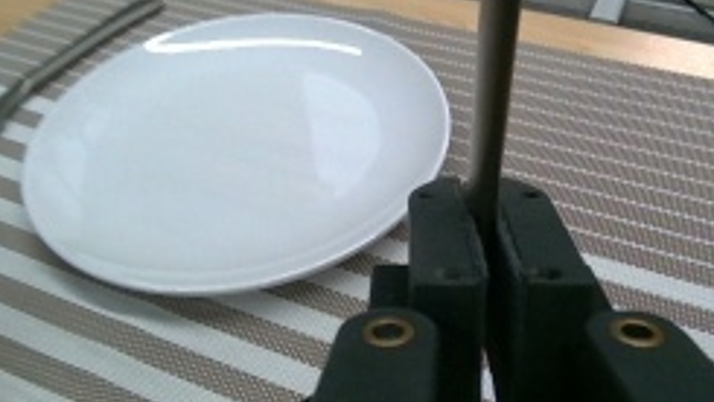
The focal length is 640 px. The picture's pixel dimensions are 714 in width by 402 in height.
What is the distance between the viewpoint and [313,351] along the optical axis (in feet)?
0.802

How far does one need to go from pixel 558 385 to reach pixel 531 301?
0.011m

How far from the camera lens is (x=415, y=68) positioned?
338 mm

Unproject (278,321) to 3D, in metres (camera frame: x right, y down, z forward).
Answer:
(-0.030, 0.048, 0.255)

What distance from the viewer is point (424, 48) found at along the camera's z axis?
0.380m

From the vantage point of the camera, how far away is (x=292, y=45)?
0.374m

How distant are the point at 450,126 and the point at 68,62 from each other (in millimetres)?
238

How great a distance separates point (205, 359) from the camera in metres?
0.247

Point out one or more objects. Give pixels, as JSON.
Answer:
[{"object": "slim metal fork", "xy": [502, 7]}]

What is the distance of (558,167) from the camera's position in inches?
11.84

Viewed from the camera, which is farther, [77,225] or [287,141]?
[287,141]

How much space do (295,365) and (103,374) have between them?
72 mm

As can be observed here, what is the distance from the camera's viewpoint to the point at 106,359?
0.822 ft

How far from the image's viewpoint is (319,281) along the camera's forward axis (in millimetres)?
267

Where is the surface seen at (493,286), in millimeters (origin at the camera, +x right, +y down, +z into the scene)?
(20, 12, 90)

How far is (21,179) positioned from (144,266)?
0.271 ft

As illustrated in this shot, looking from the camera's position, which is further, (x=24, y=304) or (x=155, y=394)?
(x=24, y=304)

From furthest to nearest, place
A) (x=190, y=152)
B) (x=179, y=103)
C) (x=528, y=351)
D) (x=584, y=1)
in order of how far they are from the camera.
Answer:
(x=584, y=1) > (x=179, y=103) > (x=190, y=152) > (x=528, y=351)
